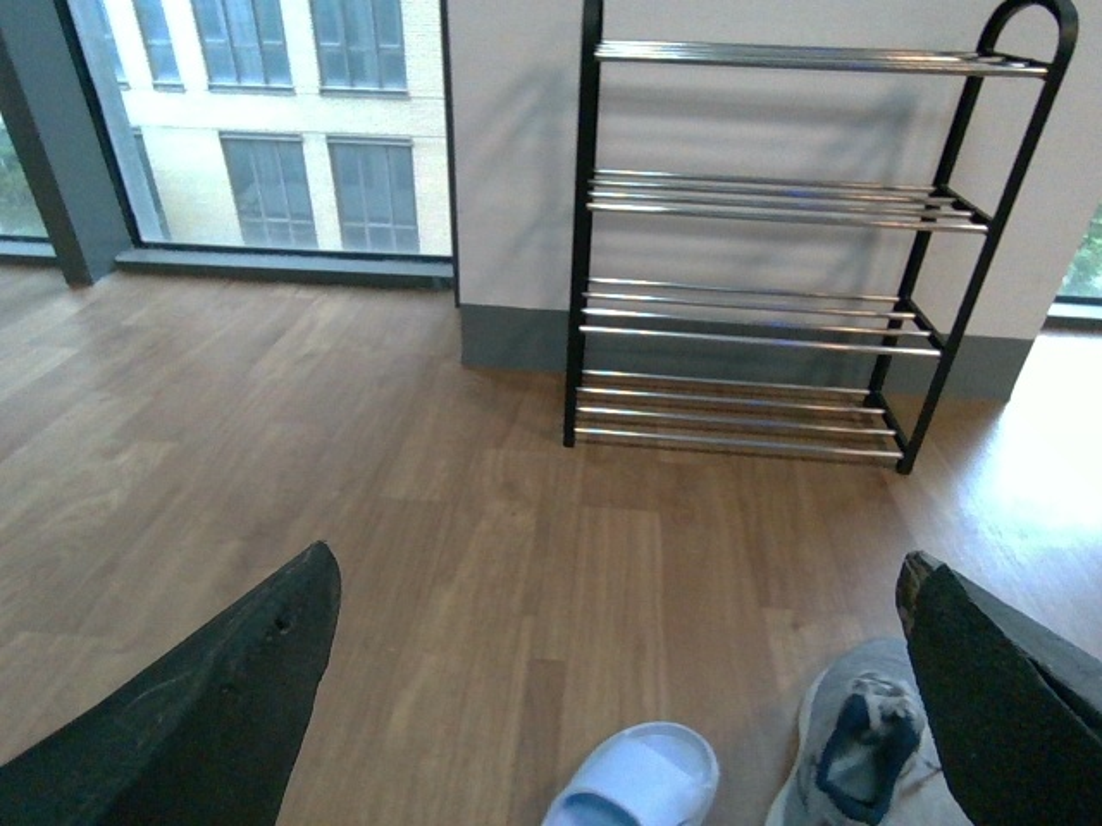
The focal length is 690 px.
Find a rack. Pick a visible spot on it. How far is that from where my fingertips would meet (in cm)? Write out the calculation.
Where the fingertips would meet: at (610, 567), depth: about 10.2 cm
Rack: at (667, 408), depth: about 105.5 cm
Forward = object depth - fingertip depth = 105.5 - 10.2 = 95.3 cm
Right of the fingertips: about 17.0 cm
Down from the fingertips: about -4.3 cm
Total distance = sqrt(forward^2 + right^2 + down^2) = sqrt(95.3^2 + 17.0^2 + (-4.3)^2) = 96.9 cm
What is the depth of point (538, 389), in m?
1.128
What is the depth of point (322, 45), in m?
1.621
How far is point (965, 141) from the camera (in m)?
0.939
